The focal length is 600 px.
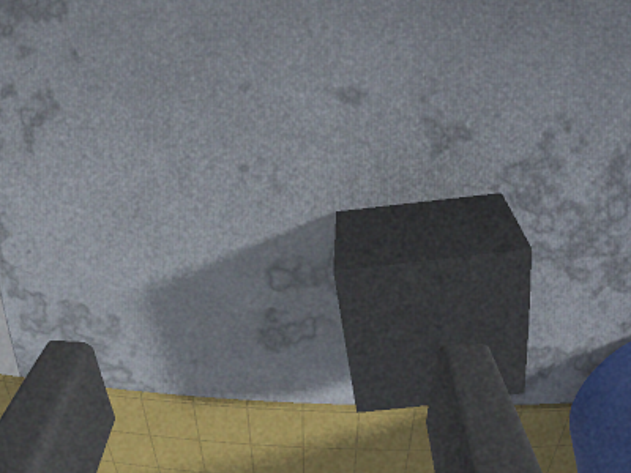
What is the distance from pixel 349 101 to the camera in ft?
0.403

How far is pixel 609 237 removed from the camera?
0.134 m

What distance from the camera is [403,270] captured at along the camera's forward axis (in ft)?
0.365

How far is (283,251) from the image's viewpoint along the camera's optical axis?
5.53 inches

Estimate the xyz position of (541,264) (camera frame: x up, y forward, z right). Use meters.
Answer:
(-0.007, 0.139, 0.055)

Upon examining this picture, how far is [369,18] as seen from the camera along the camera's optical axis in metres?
0.114

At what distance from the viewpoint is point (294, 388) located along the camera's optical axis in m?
0.161

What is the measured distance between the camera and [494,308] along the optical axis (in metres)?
0.114

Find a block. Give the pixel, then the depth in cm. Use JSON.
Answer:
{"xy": [429, 294], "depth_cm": 11.3}

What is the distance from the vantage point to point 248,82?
12.2 centimetres

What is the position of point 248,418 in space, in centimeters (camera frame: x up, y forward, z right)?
(-5.2, 16.5, -1.9)
